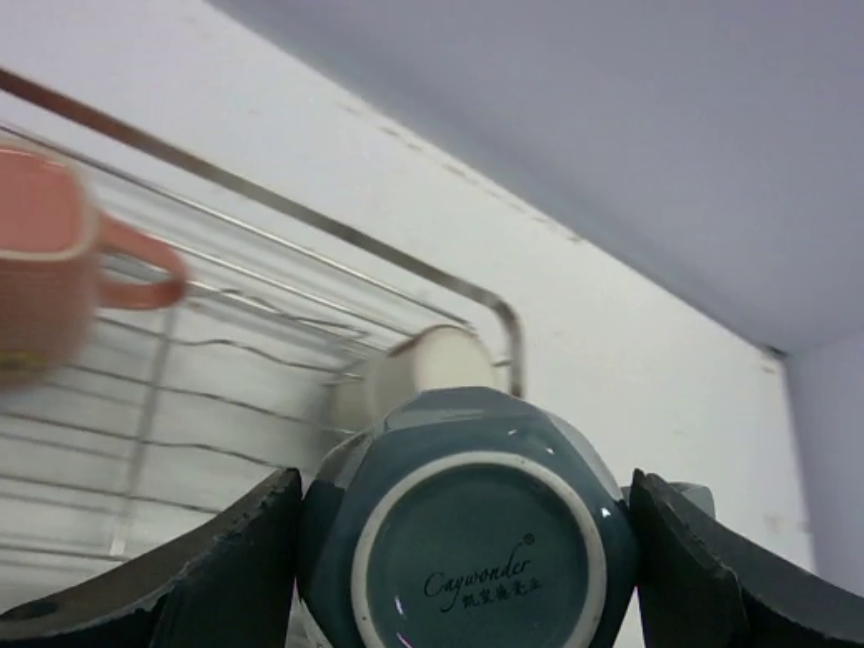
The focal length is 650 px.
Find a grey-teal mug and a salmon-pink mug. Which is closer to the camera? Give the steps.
Grey-teal mug: at (470, 553), depth ≈ 11.6 cm
Salmon-pink mug: at (37, 234), depth ≈ 23.4 cm
Depths: 11.6 < 23.4
Closer to the camera: grey-teal mug
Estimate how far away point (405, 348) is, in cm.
37.2
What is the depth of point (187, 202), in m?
0.41
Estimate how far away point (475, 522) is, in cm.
11.6
